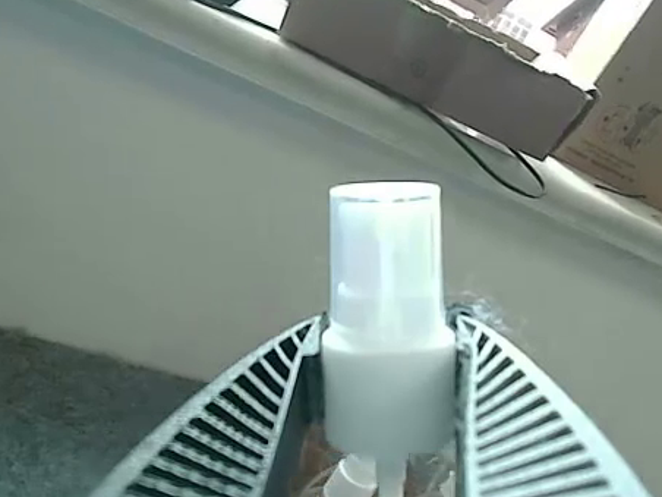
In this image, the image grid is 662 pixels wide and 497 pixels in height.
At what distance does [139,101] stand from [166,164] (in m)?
0.044

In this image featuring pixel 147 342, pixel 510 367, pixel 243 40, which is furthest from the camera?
pixel 147 342

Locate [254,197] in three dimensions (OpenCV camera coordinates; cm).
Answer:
(-5.2, -3.5, 45.2)

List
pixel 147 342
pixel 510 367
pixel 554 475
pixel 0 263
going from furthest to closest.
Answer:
pixel 147 342 → pixel 0 263 → pixel 510 367 → pixel 554 475

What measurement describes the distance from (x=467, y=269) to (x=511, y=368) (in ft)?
1.314

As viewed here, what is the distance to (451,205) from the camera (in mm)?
472

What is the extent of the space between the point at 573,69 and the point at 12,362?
1.517ft

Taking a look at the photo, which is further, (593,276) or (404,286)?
(593,276)

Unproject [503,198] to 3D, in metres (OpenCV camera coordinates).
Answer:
(0.124, -0.036, 0.472)

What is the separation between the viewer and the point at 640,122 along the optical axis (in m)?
0.483

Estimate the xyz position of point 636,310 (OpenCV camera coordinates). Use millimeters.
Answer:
(255, 51, 544)

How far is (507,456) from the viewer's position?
0.301 ft

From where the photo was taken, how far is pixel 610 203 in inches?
18.01

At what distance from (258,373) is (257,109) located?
1.058ft

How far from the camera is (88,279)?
18.42 inches

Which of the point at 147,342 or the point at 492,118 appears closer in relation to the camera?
the point at 492,118

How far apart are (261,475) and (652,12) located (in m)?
0.456

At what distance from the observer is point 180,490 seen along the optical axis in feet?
0.300

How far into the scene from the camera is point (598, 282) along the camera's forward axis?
524 millimetres

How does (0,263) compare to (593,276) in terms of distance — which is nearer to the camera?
(0,263)

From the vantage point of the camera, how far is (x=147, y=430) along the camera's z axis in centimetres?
46.9

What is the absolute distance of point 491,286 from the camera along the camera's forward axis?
0.514 m

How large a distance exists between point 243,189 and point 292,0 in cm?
13.3
